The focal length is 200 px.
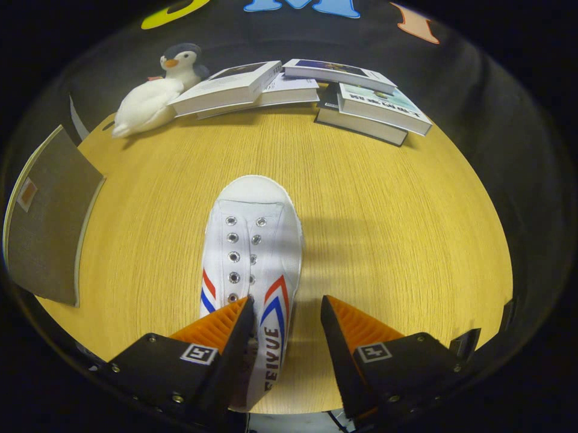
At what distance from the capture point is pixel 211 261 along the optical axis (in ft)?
0.48

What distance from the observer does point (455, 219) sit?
219 mm

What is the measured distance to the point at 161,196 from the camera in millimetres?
233

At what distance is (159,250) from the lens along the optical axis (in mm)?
196

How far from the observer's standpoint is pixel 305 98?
295mm

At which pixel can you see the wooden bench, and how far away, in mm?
(378, 240), 204 mm

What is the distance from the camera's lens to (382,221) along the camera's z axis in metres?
0.22

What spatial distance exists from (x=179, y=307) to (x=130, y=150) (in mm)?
376

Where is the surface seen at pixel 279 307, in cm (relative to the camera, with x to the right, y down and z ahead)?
(-0.7, 7.7, 13.1)

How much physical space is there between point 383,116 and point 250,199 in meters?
0.27

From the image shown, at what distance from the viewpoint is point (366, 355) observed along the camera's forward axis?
60mm

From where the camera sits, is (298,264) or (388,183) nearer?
(298,264)

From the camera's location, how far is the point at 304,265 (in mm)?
192

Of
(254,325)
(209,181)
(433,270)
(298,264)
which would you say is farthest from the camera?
(209,181)

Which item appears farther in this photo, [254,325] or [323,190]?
[323,190]

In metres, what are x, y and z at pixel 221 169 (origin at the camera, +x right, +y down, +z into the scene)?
(-0.092, -0.075, 0.253)

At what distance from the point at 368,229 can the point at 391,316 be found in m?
0.12

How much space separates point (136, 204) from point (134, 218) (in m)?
0.03

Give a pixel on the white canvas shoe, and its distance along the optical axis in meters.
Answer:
(253, 252), 0.153 meters

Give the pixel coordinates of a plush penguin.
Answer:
[155, 96]
